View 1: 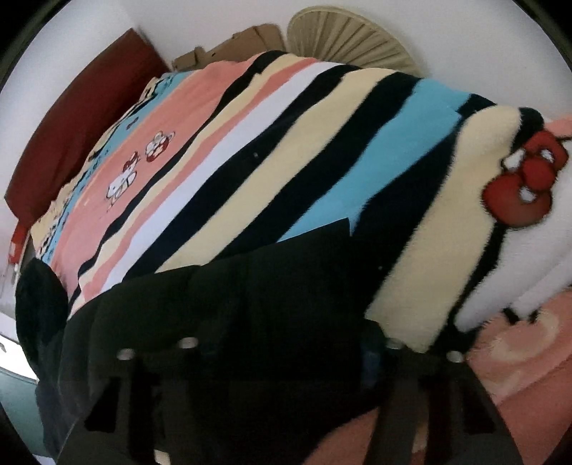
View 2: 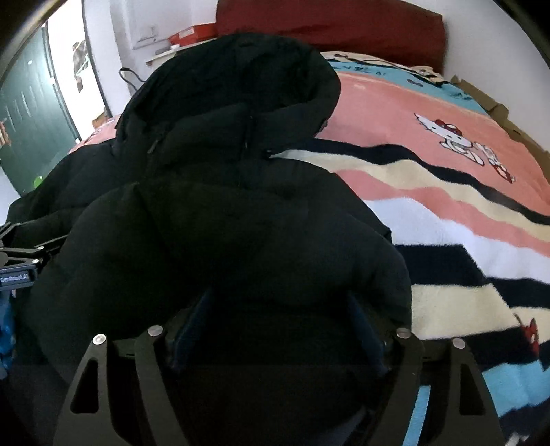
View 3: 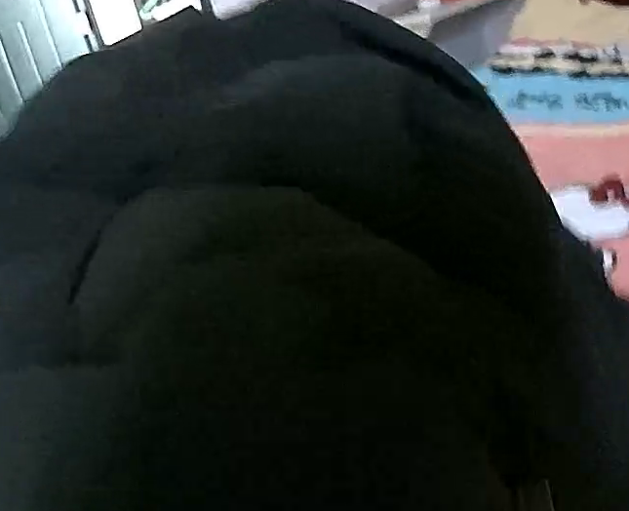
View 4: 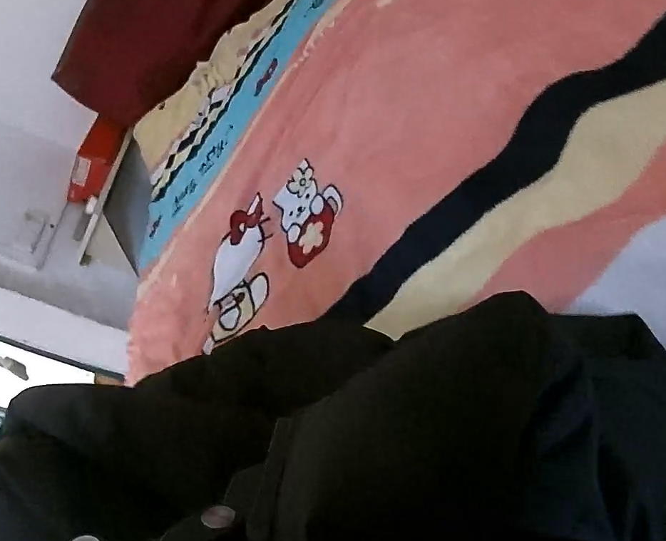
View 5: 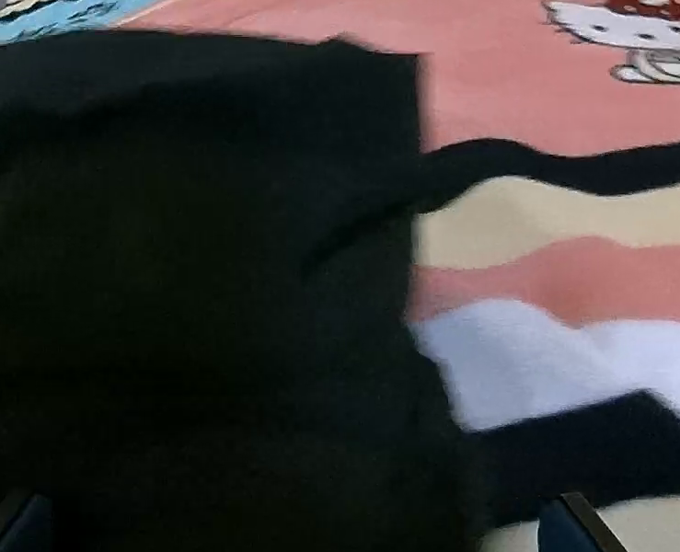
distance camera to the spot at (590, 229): 24.5 cm
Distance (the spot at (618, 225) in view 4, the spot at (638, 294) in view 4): 3.5 cm
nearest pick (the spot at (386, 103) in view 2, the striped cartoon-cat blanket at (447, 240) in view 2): the striped cartoon-cat blanket at (447, 240) in view 2
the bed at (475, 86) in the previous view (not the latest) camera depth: 29.8 cm
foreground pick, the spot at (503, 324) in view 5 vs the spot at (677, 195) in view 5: the spot at (503, 324) in view 5
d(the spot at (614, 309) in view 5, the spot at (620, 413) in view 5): 4.9 cm
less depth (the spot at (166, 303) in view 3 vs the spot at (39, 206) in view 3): the spot at (166, 303) in view 3
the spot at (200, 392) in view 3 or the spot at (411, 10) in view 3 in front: the spot at (200, 392) in view 3
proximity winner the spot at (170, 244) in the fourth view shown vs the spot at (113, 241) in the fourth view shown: the spot at (170, 244) in the fourth view shown
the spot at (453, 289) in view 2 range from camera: 12.9 cm
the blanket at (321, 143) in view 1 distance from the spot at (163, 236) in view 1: 18.6 cm
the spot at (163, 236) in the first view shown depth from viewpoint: 21.1 cm
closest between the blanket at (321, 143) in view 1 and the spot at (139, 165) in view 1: the blanket at (321, 143) in view 1
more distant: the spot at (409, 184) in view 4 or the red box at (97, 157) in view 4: the red box at (97, 157) in view 4
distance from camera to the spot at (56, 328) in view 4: 120.4 cm
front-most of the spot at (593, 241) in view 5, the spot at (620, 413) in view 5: the spot at (620, 413) in view 5
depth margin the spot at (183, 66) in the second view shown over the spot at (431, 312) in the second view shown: 8.8 cm
